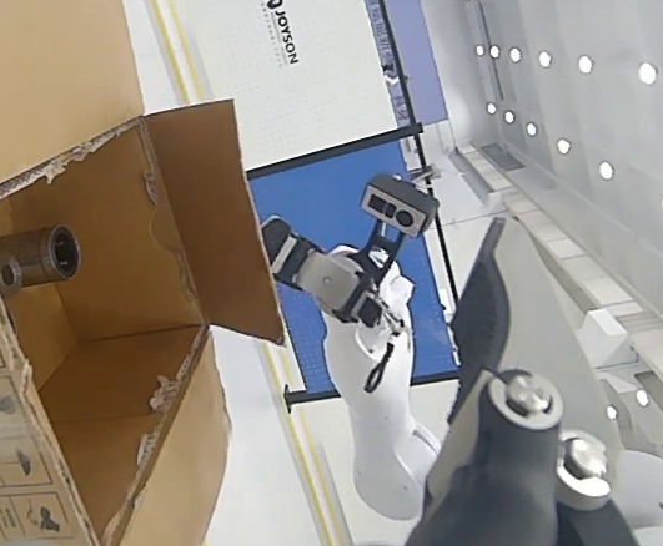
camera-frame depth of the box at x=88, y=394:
0.52m
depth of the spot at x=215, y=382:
0.61m
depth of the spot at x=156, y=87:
2.82m
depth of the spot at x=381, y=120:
3.21m
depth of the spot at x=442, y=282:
4.11m
